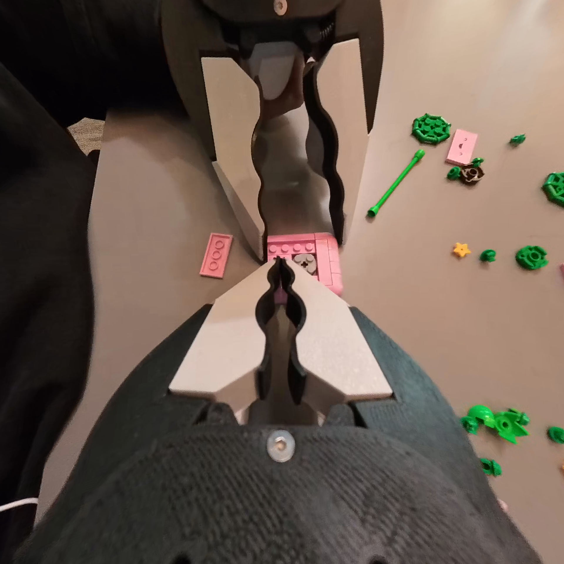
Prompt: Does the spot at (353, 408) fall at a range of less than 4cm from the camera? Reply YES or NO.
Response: NO.

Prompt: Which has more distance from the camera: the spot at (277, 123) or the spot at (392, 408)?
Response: The spot at (277, 123).

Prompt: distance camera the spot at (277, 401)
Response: Around 13.7cm.

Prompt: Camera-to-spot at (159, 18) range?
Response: Around 16.5cm.

